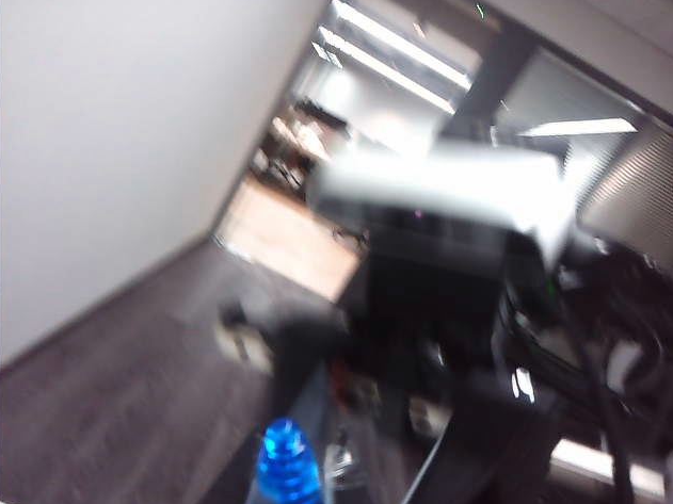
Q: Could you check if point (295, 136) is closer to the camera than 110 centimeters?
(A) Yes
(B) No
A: (B) No
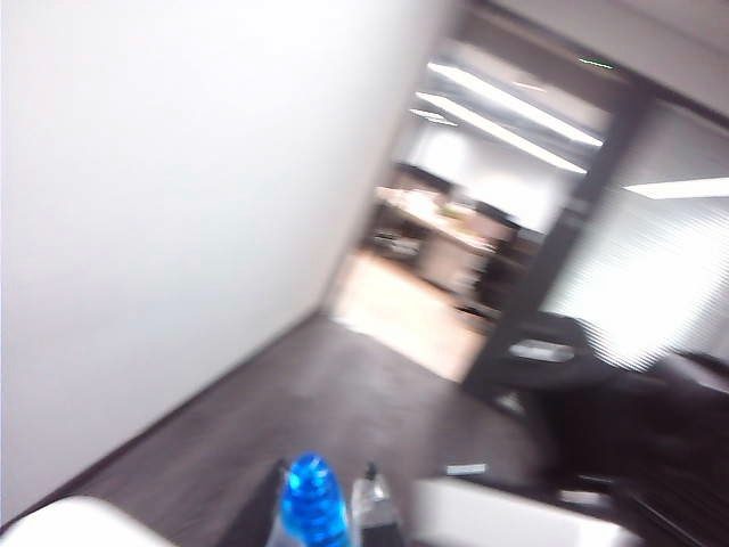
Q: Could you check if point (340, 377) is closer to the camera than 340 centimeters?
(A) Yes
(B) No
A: (A) Yes
